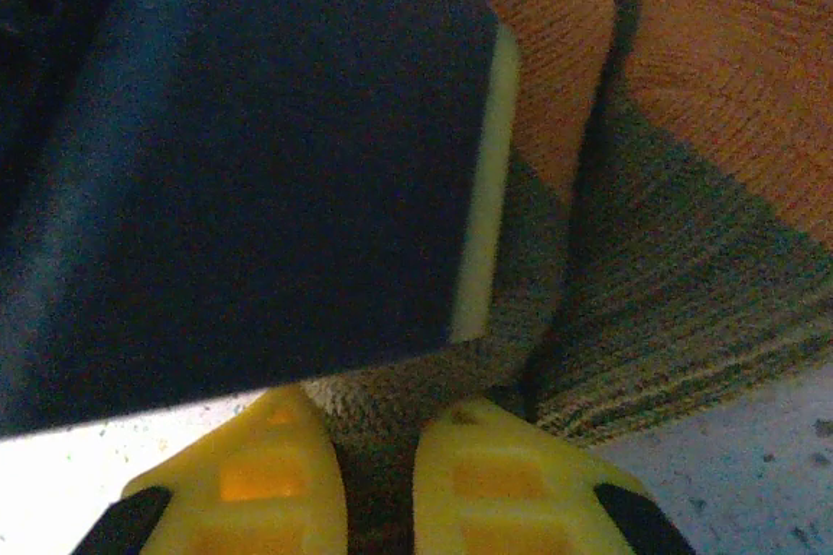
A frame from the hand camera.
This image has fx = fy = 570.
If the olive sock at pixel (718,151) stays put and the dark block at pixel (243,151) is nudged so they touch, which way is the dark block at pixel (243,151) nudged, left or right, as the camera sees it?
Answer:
right
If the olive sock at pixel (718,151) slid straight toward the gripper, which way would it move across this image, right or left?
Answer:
left
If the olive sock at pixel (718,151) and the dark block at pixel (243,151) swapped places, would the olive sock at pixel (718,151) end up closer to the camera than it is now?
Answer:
yes
